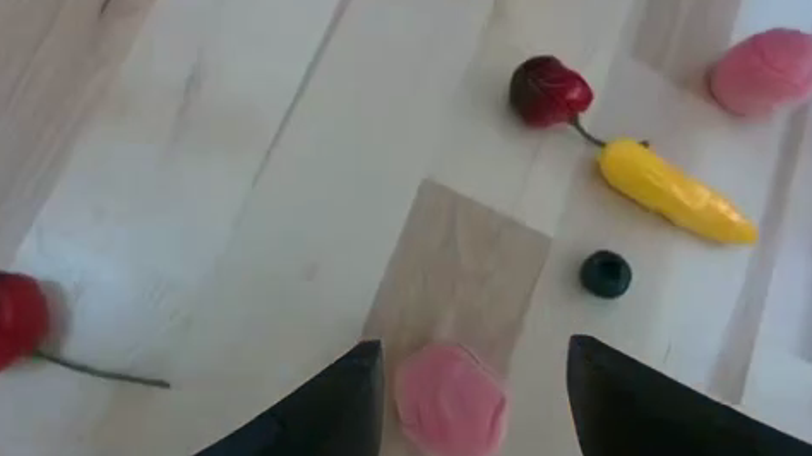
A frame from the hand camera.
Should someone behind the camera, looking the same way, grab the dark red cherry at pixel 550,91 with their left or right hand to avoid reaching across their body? Right.
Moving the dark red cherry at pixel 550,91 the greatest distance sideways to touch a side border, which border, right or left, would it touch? Left.
